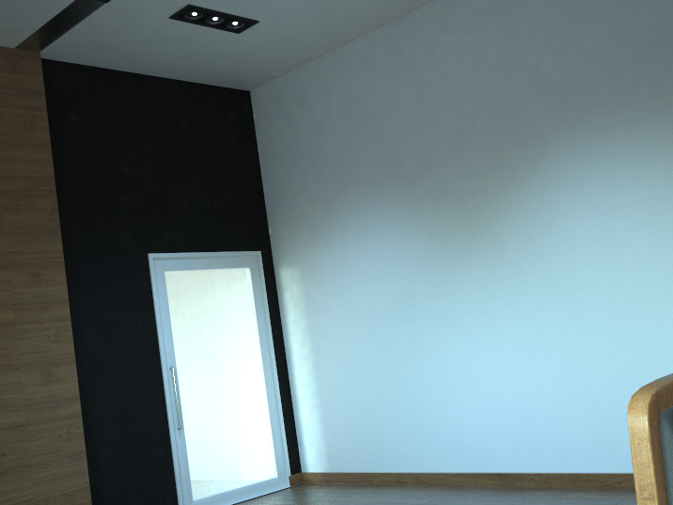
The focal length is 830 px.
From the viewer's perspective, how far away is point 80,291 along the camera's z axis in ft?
21.0

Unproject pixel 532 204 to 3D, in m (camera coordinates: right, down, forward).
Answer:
(1.39, -0.34, 5.87)

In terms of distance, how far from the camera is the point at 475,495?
5.91m

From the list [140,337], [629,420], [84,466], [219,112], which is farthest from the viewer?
[219,112]

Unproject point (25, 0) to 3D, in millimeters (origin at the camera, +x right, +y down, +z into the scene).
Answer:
(-2031, -1647, 5543)

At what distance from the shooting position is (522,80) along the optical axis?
5917mm

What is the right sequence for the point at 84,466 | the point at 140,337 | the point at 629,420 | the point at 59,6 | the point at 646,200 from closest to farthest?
the point at 629,420, the point at 646,200, the point at 59,6, the point at 84,466, the point at 140,337

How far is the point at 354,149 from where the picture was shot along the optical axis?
707 centimetres

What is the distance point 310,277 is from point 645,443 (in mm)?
6802

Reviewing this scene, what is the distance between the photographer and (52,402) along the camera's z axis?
598 cm

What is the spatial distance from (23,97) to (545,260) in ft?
13.1

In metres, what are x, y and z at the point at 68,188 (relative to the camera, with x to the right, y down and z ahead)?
(-2.07, -0.49, 6.49)

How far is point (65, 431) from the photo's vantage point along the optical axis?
237 inches

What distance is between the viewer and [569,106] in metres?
5.66

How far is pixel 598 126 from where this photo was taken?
217 inches

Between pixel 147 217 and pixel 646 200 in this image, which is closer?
pixel 646 200

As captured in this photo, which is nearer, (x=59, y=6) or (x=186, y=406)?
(x=59, y=6)

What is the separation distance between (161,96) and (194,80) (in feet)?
1.27

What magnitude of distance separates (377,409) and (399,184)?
74.1 inches

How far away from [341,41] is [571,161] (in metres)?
2.39

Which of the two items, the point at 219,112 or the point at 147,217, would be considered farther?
the point at 219,112

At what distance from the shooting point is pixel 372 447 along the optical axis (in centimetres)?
699

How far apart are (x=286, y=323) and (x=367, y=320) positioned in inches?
40.1
